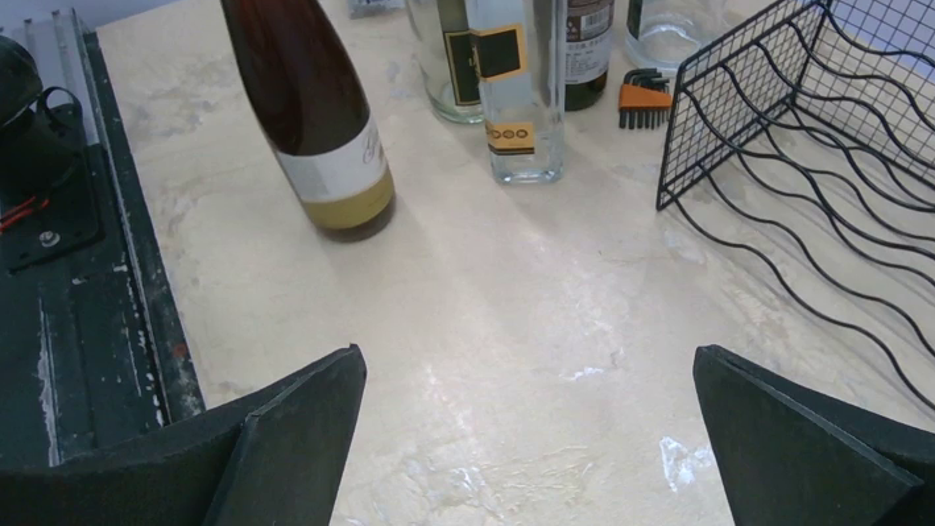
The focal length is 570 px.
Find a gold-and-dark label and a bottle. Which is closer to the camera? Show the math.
Gold-and-dark label: at (509, 136), depth ≈ 45.4 cm
Bottle: at (300, 78), depth ≈ 35.6 cm
Comparison: 35.6 < 45.4
Closer: bottle
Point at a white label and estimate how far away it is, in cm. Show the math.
Location: (335, 175)
Edges: (292, 182), (382, 149)
Apparent size = √((382 - 292)² + (182 - 149)²) = 96 px
Actual size ≈ 6.9 cm
Distance from the camera = focal length × actual size / apparent size = 570 × 6.9 / 96 = 41.0 cm
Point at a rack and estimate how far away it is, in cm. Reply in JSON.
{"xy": [878, 127], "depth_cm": 52.6}
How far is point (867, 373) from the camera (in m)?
0.389
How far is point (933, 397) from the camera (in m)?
0.378
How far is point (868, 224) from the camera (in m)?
0.463
